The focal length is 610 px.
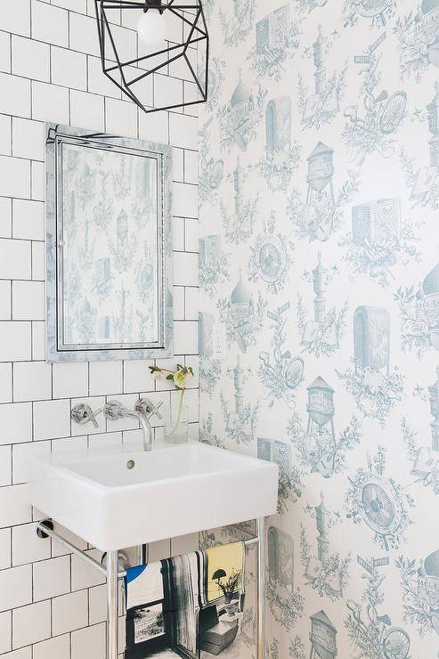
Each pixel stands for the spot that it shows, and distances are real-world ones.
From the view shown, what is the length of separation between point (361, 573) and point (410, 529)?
24 centimetres

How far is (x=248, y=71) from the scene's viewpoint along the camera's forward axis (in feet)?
6.95

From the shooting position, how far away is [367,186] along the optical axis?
167cm

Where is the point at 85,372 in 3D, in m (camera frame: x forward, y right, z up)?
(2.10, -0.46, -0.15)

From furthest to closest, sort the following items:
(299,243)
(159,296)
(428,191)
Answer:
(159,296) > (299,243) > (428,191)

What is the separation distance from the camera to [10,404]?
6.37 feet

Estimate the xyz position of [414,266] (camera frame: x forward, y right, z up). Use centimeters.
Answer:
(154, 50, 16)

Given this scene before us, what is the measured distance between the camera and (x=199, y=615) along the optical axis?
171 centimetres

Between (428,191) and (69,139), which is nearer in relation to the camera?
(428,191)

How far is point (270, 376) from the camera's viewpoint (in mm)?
2029

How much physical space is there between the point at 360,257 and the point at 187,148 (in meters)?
0.97

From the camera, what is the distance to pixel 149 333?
2.24 m

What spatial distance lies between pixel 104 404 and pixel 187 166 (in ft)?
3.16

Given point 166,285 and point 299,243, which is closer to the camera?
point 299,243

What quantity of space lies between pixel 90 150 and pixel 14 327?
0.66 m

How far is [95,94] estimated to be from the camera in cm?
211

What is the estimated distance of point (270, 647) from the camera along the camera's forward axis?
2.06 m

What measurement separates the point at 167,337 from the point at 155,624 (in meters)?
1.00

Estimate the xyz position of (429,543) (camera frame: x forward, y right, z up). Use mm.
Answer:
(1513, 523, -533)

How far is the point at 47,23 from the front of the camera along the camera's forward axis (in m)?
2.01

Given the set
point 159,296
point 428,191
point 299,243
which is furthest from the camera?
point 159,296

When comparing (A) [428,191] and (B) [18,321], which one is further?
(B) [18,321]

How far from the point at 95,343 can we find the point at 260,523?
0.82 metres
